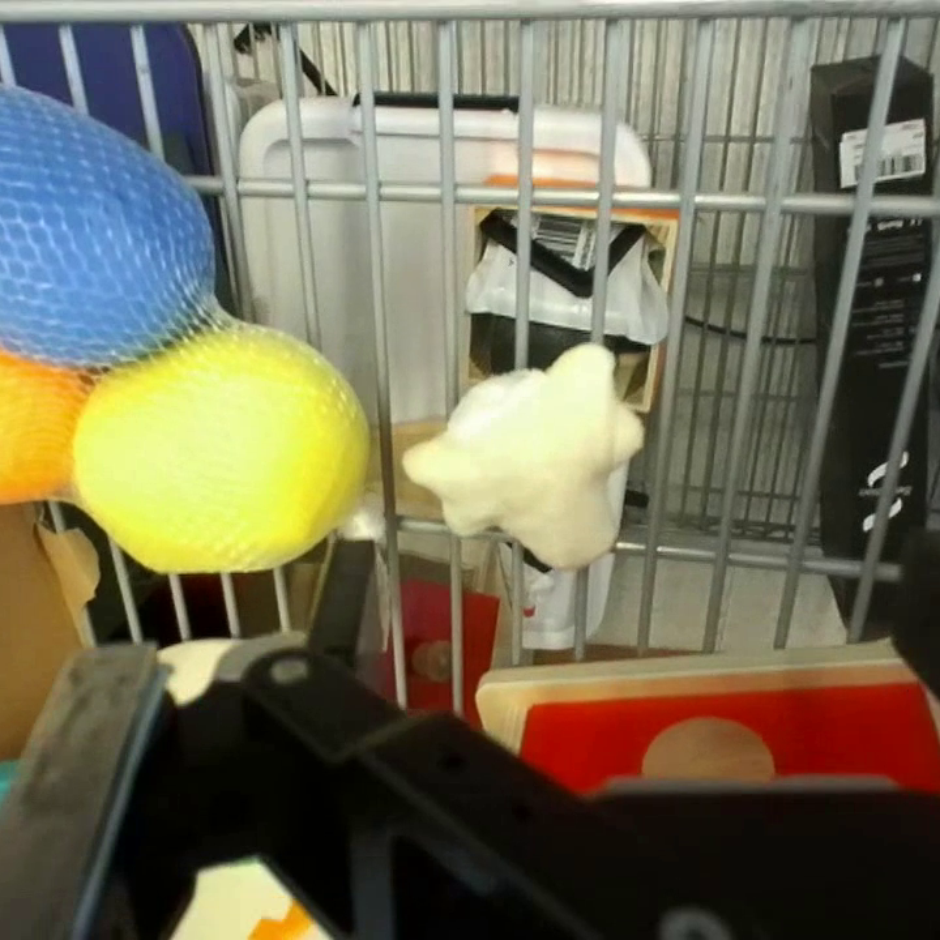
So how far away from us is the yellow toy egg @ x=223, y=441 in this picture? I'd estimate 23.9 cm.
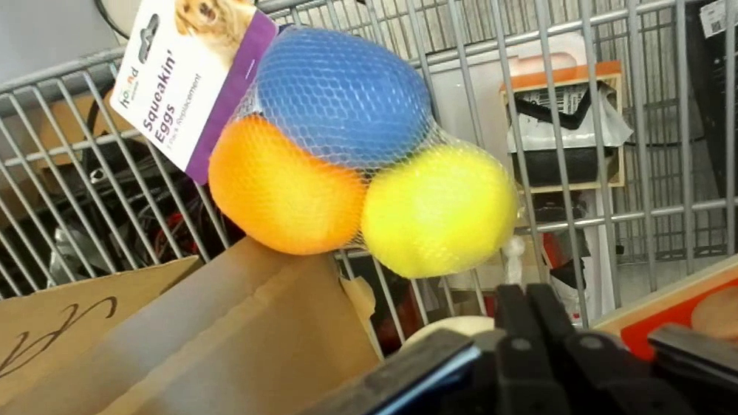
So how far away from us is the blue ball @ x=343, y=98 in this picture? I'd estimate 23.4 cm.
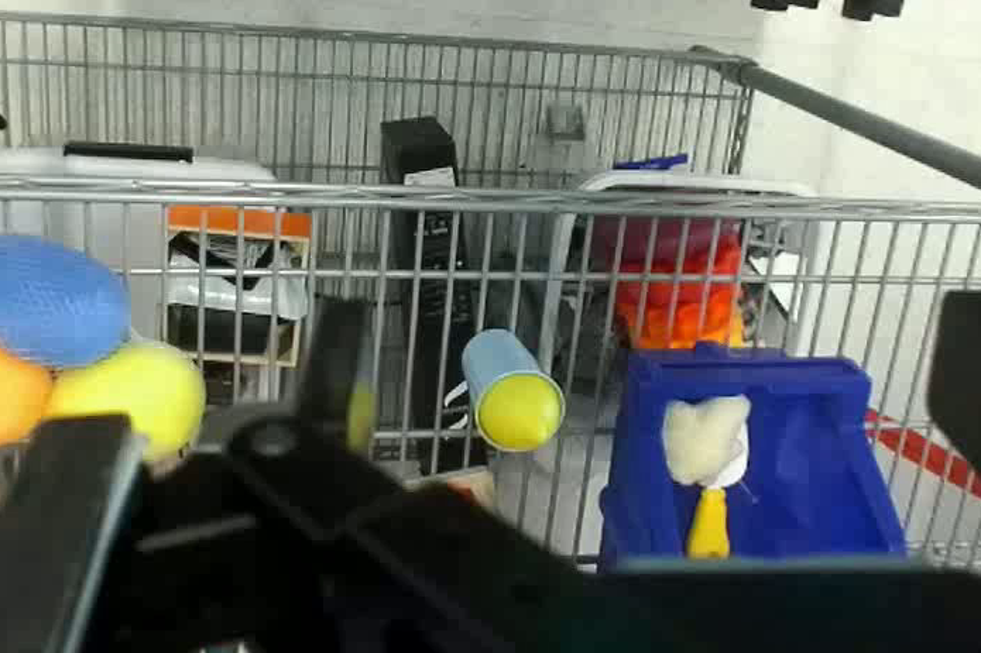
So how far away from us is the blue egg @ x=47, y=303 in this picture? I'd estimate 49.8 cm.
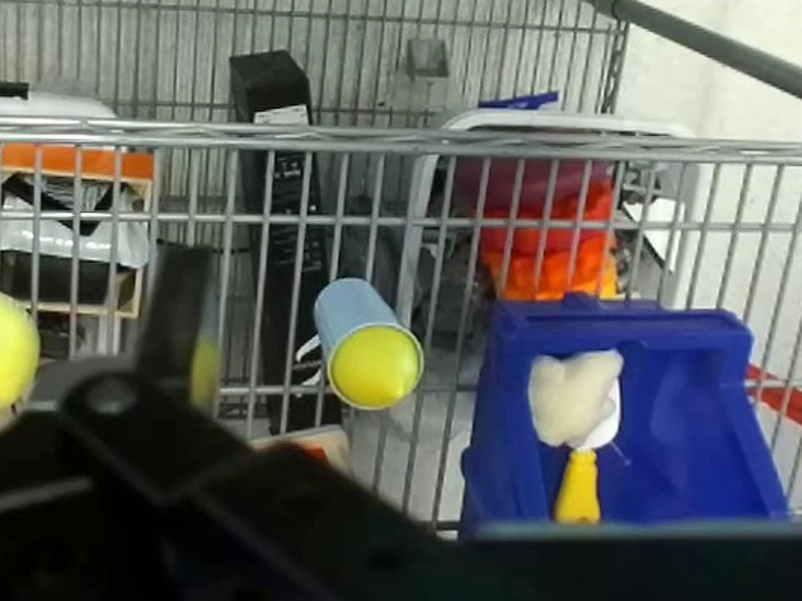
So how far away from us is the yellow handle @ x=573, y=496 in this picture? I'd estimate 66.0 cm.
